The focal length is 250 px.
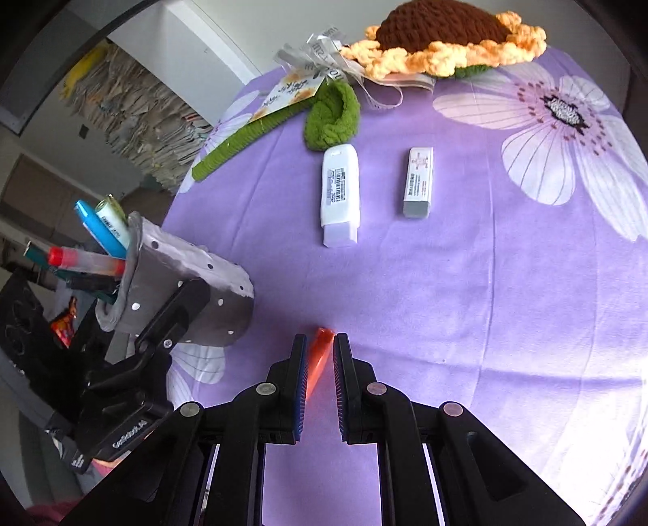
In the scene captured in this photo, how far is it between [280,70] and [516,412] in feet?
1.745

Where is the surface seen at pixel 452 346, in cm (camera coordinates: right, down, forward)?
(6.7, 3.6, 11.2)

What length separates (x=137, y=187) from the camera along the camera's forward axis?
2.073m

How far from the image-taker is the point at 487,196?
0.125m

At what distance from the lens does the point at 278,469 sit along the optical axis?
0.128 meters

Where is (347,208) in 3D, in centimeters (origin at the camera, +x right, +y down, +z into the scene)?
(1.6, -4.2, 15.0)

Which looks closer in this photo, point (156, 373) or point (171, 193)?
point (156, 373)

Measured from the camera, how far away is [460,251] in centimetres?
12.5

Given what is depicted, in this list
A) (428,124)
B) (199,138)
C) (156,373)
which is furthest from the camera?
(199,138)

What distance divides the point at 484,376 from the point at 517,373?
19 millimetres

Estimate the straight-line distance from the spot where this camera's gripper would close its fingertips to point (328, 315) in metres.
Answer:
0.024

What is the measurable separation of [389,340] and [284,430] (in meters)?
0.079

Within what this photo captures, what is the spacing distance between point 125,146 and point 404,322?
5.256 ft

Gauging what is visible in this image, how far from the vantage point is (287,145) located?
22.4 cm

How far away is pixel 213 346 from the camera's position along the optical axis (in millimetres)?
170

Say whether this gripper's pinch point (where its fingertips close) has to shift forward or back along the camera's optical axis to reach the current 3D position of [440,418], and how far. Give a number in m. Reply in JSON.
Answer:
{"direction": "back", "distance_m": 0.070}

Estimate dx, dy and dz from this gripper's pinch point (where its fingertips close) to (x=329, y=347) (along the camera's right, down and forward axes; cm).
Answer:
(0.3, 0.5, 1.1)

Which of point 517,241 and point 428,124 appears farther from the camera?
point 428,124

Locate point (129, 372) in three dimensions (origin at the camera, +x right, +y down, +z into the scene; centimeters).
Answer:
(-9.5, 4.7, 8.9)

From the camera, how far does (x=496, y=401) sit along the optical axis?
91mm

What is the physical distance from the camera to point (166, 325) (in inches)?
4.29

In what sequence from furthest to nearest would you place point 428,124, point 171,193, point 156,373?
1. point 171,193
2. point 428,124
3. point 156,373

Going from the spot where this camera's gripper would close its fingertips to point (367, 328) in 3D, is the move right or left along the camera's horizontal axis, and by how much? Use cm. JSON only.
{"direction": "right", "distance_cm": 2.4}

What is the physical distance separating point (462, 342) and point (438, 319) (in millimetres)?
18

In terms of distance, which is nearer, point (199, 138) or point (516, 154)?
point (516, 154)

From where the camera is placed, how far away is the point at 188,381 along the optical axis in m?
0.188

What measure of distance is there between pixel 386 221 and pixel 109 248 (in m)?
0.175
